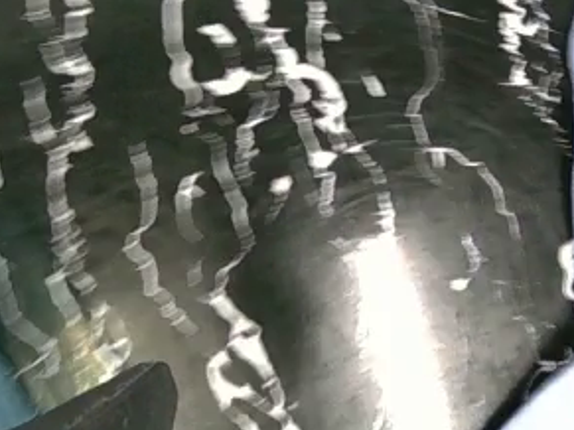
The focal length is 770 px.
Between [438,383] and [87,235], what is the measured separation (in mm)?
164

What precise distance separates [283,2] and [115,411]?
25.3 centimetres

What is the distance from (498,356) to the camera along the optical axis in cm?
34.0

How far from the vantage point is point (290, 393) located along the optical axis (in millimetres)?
334

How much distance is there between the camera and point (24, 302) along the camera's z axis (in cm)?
32.9

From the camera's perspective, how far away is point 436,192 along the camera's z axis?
341 millimetres

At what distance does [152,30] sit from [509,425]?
0.23 m

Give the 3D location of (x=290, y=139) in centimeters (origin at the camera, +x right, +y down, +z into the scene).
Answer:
(0.3, -3.2, 33.9)

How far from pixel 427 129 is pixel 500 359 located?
4.33 inches

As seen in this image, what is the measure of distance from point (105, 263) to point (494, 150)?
176mm

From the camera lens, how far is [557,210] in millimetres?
344

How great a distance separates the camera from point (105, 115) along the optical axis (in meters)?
0.34

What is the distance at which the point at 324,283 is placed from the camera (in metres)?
0.34

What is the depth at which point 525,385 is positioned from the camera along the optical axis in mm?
340

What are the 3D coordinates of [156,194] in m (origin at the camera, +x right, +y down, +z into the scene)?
(-0.053, -0.008, 0.335)

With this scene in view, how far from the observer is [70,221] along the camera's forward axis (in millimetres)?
332

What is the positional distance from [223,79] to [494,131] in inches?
4.76

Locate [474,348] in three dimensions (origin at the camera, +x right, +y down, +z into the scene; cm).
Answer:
(8.5, 6.0, 33.9)
